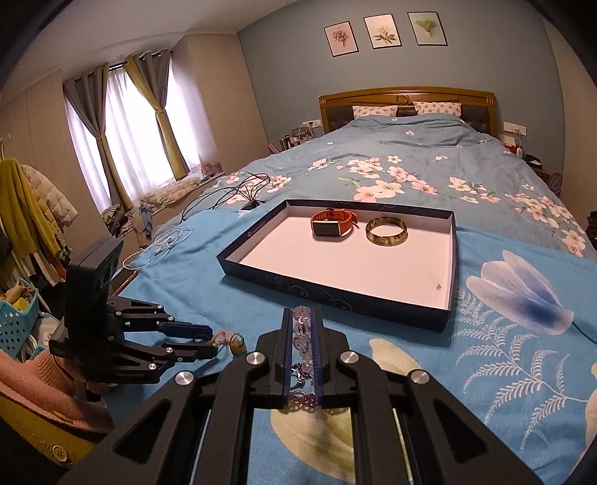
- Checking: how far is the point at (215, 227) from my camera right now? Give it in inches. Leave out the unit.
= 19.0
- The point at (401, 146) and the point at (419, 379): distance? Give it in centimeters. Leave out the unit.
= 123.9
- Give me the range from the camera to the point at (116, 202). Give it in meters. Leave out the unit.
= 1.720
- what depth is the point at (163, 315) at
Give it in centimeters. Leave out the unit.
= 21.7
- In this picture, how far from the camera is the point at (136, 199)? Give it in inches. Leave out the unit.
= 75.8
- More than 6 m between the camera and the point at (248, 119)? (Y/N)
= N
